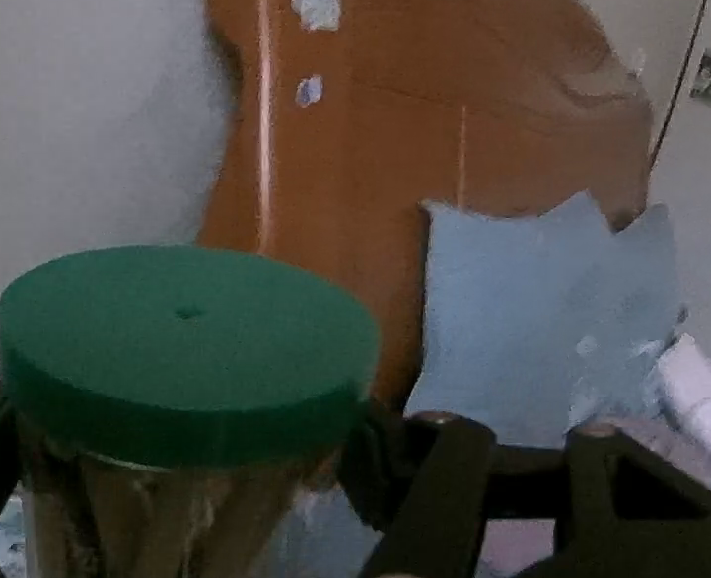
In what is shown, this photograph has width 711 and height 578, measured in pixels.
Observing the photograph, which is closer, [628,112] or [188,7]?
[188,7]

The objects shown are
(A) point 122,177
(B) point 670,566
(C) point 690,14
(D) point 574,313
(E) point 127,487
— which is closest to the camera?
(B) point 670,566

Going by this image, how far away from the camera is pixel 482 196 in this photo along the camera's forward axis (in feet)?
3.098

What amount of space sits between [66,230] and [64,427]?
56.2 centimetres

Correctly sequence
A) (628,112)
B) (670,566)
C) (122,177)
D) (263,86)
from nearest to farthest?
1. (670,566)
2. (263,86)
3. (122,177)
4. (628,112)

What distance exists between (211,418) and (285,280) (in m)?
0.046

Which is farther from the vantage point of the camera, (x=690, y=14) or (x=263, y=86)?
(x=690, y=14)

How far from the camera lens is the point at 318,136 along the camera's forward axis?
615 millimetres

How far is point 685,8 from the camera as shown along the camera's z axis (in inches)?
89.60

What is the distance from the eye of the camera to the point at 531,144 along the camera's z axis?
1.087 meters

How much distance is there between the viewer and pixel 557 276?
39.38 inches

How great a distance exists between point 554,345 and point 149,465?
3.153 ft

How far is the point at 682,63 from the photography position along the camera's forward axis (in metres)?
2.560

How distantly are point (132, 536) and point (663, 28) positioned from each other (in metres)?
2.350

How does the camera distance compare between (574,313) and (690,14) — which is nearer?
(574,313)

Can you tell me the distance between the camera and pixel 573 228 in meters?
1.092

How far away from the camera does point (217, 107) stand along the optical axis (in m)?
0.688

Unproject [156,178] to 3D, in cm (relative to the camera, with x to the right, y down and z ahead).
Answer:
(-18.6, -10.4, 66.9)

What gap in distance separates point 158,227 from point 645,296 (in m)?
1.035

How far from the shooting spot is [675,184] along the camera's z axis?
105.36 inches

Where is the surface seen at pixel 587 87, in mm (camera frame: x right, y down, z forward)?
(459, -368, 1333)

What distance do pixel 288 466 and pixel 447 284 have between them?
708 mm

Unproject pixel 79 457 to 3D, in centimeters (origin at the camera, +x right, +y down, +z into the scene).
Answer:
(-3.8, 2.4, 9.7)
